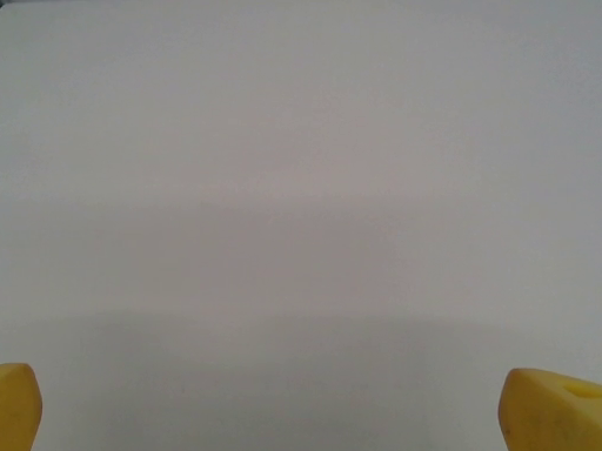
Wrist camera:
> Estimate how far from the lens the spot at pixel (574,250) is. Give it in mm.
approximately 204 mm
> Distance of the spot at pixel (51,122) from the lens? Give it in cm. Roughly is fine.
approximately 27 cm
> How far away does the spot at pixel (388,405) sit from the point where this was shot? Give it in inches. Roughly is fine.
approximately 6 in
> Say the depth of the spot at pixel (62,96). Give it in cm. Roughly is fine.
approximately 29 cm
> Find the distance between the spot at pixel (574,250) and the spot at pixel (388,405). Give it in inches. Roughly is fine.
approximately 4 in
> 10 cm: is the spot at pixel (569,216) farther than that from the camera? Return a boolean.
true
